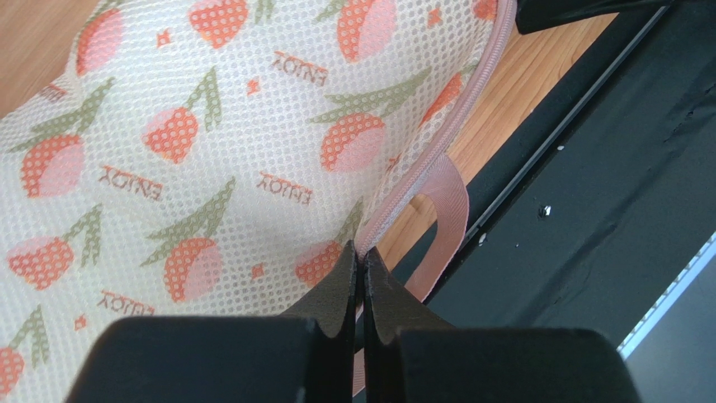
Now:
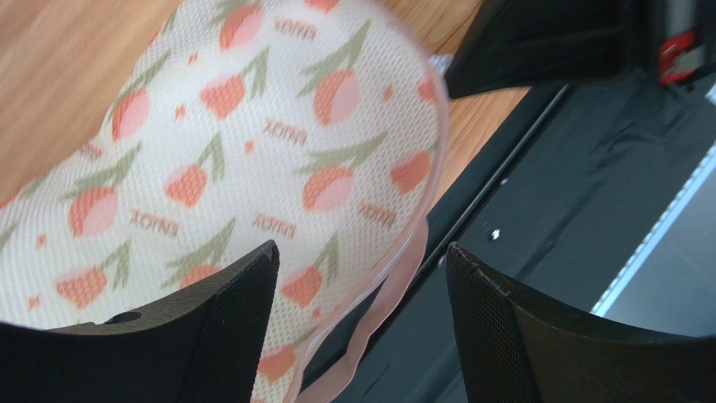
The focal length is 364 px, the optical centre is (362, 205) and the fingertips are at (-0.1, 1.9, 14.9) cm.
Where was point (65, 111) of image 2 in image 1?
[31, 35]
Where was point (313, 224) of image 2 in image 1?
[334, 188]
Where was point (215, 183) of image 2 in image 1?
[208, 132]
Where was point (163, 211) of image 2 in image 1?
[142, 168]
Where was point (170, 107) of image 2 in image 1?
[150, 34]
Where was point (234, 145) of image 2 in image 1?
[233, 85]
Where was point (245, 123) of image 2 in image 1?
[247, 56]
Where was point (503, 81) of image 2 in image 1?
[593, 5]
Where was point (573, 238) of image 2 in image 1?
[637, 219]
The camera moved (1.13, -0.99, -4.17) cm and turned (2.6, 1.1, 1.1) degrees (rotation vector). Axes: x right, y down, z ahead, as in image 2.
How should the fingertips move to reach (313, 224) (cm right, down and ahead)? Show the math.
In image 1: (334, 188)
Lens distortion: small
Without the rotation = (334, 188) rotated by (-2.6, -1.1, -1.1) degrees = (327, 205)
Disparity in y = 205 - 224 = -19 px
Pixels from centre = 205 - 205 = 0 px
Depth = (focal length * move down - pixels from centre * move ahead) / disparity = (364 * (-0.99) - 0 * (-4.17)) / (-19) = (-360.36 - 0) / (-19) = -360.36 / (-19) = 19.0 cm
Right of the camera = (x - centre x) * depth / focal length = (313 - 362) * 19.0 / 364 = -2.6 cm
Down from the camera = (y - centre y) * depth / focal length = (224 - 205) * 19.0 / 364 = 1.0 cm
From the fingertips = (right, down, depth) - fingertips = (-2.6, 1.0, 19.0) - (-0.1, 1.9, 14.9) = (-2.5, -0.9, 4.1) cm
Between the fingers? no
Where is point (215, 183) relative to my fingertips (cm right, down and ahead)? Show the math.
In image 1: (208, 132)
Lens distortion: small
Without the rotation = (208, 132) rotated by (-2.6, -1.1, -1.1) degrees = (200, 152)
Disparity in y = 152 - 183 = -31 px
Pixels from centre = 152 - 205 = -53 px
Depth = (focal length * move down - pixels from centre * move ahead) / disparity = (364 * (-0.99) - (-53) * (-4.17)) / (-31) = (-360.36 - 221.01) / (-31) = -581.37 / (-31) = 18.8 cm
Right of the camera = (x - centre x) * depth / focal length = (215 - 362) * 18.8 / 364 = -7.6 cm
Down from the camera = (y - centre y) * depth / focal length = (183 - 205) * 18.8 / 364 = -1.1 cm
From the fingertips = (right, down, depth) - fingertips = (-7.6, -1.1, 18.8) - (-0.1, 1.9, 14.9) = (-7.5, -3.0, 3.9) cm
Between the fingers? no
